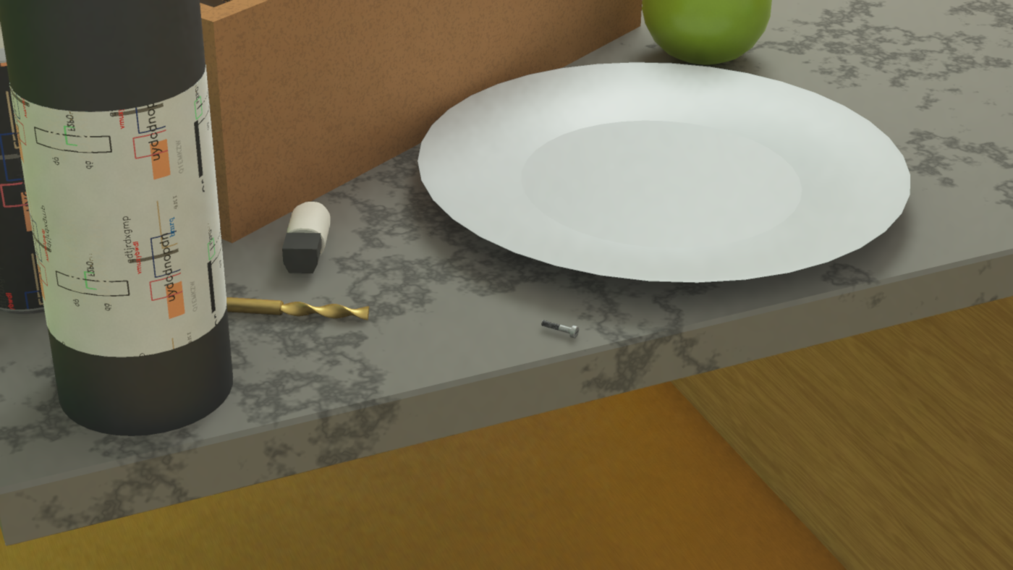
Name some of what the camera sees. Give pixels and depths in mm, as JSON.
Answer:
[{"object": "plate", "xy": [664, 172], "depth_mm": 906}, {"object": "bolt", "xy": [561, 328], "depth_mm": 766}]

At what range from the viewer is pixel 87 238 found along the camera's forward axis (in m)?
0.648

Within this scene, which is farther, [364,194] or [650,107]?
[650,107]

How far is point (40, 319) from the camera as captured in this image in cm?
77.5

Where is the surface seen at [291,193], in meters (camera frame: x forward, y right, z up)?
(0.866, -0.113, 0.048)

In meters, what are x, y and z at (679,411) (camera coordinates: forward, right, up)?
(2.113, 0.222, -0.162)

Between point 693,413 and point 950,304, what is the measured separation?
127.7 cm

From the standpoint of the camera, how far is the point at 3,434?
69.6cm

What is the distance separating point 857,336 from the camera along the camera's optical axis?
173.3 cm

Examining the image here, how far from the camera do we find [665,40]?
1.023 m

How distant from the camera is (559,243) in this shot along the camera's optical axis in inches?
32.28

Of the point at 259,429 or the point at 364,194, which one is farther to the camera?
the point at 364,194

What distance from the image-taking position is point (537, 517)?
1924mm

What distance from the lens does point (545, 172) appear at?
0.904 meters

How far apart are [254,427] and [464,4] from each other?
1.085ft

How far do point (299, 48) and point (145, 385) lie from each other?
225 mm

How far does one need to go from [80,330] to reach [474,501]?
1.305 m

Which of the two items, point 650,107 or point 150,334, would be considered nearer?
point 150,334
